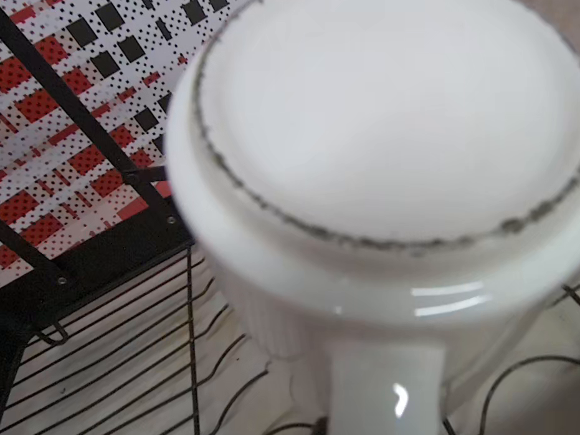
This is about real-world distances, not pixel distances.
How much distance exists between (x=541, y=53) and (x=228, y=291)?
0.214 feet

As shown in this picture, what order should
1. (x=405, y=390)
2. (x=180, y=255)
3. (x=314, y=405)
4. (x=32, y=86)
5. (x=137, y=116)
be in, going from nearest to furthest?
(x=405, y=390)
(x=314, y=405)
(x=180, y=255)
(x=32, y=86)
(x=137, y=116)

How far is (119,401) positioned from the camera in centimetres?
31.8

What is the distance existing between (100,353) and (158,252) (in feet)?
0.270

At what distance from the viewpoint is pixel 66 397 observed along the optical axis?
34.4cm

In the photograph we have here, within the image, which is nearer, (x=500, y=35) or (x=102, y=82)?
(x=500, y=35)

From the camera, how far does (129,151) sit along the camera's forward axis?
0.542 m

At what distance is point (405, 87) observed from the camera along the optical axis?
0.066 m

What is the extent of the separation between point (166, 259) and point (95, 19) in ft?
0.822

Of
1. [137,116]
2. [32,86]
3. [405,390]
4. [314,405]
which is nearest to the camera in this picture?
[405,390]

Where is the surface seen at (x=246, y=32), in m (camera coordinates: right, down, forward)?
(-0.007, -0.030, 0.074)

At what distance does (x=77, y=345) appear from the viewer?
379 millimetres

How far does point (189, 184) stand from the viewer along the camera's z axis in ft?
0.218

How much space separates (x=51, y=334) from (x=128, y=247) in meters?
0.098

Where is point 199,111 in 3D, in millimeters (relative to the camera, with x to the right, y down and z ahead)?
(-13, -15, 67)

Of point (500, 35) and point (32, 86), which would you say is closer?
point (500, 35)

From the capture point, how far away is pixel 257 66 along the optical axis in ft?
0.232

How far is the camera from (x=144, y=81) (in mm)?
515

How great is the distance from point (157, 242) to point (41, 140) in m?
0.203

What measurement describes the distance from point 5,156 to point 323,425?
0.502m

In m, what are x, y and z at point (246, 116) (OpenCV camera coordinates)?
(-0.006, -0.015, 0.067)

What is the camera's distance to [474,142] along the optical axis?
0.195 ft

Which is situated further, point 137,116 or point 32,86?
point 137,116
